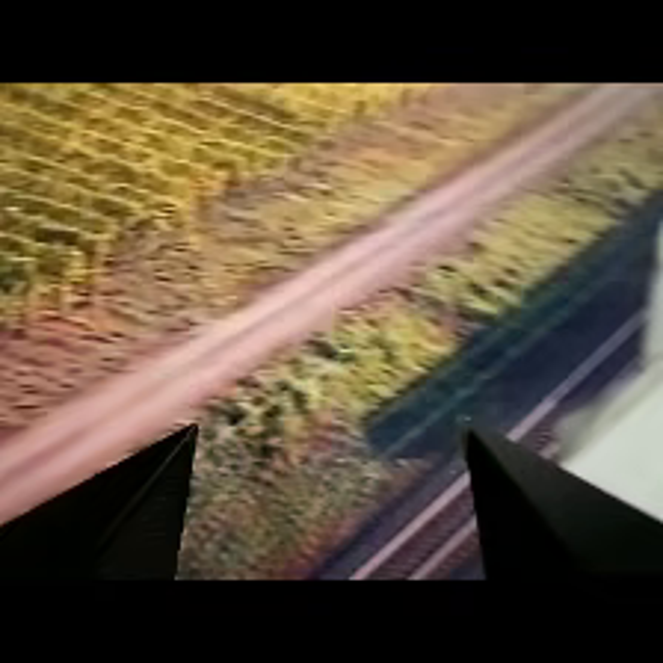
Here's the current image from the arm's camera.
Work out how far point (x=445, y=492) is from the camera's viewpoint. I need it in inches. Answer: 14
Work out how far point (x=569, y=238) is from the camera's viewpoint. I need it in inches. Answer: 14
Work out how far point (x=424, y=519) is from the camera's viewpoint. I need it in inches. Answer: 14
